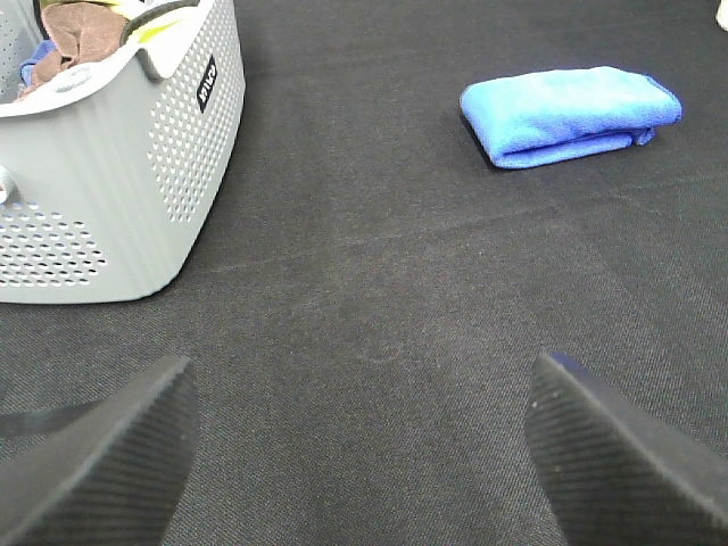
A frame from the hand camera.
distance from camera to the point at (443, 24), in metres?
0.731
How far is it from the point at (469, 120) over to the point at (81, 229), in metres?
0.380
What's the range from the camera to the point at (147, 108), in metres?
0.371
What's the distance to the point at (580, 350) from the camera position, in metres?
0.410
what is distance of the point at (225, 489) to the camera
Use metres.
0.348
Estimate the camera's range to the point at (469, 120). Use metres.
0.579
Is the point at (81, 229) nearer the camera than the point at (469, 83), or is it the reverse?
point at (81, 229)
